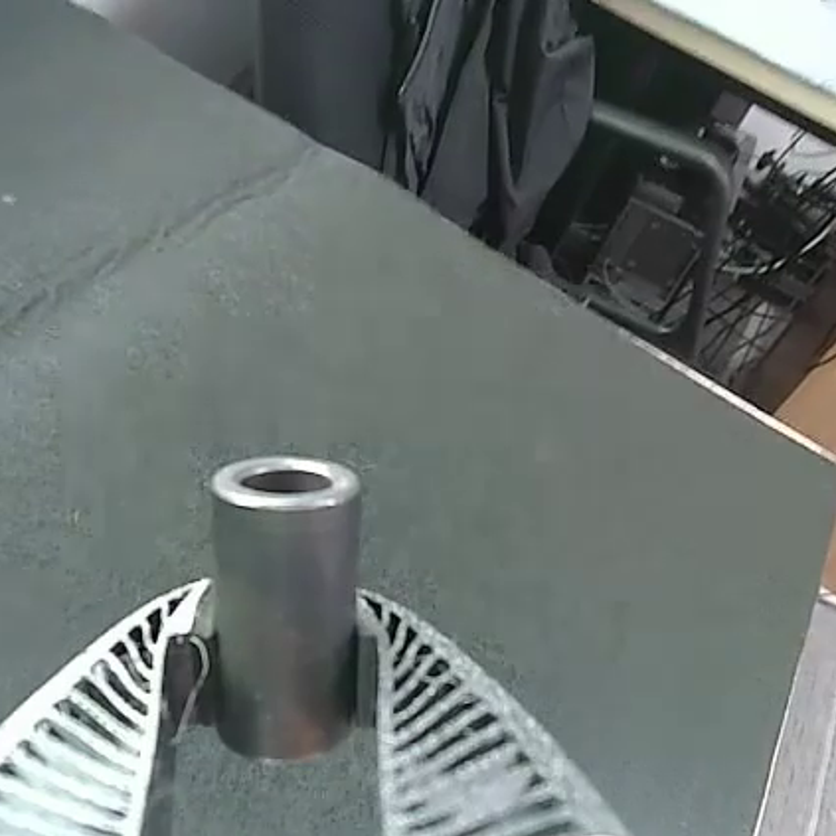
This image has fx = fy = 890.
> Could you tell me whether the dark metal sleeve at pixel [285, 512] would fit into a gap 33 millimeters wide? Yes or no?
yes
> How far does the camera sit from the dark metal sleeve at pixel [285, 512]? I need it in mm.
Maybe 113 millimeters.
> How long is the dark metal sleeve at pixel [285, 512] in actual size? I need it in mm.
It comes to about 41 millimeters.
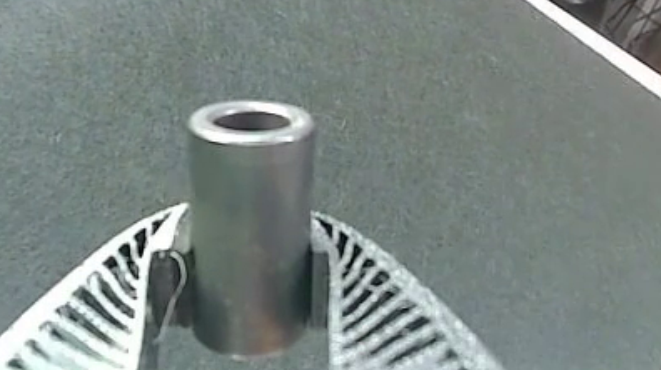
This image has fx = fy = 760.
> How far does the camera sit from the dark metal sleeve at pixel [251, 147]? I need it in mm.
Maybe 113 millimeters.
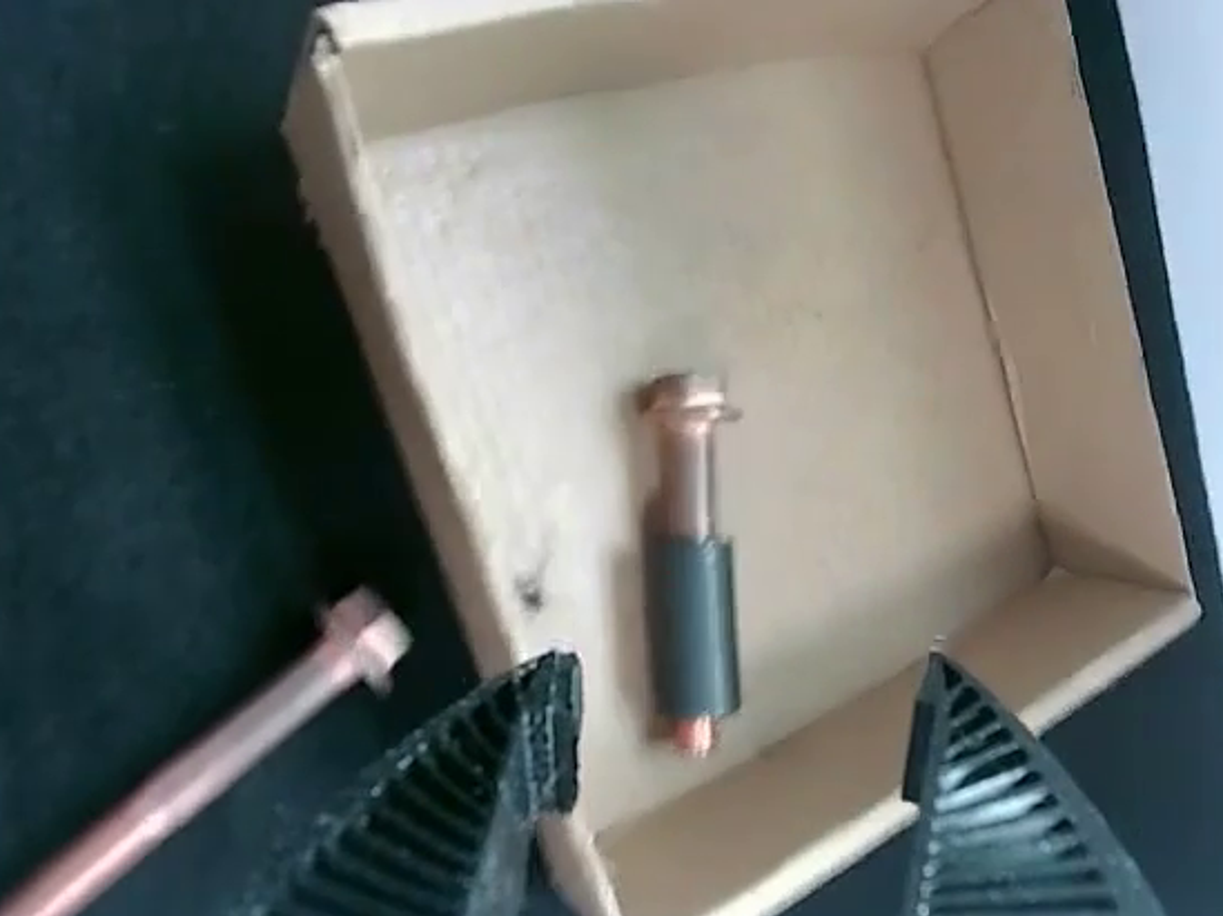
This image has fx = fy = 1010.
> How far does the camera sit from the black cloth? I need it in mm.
Maybe 182 millimeters.
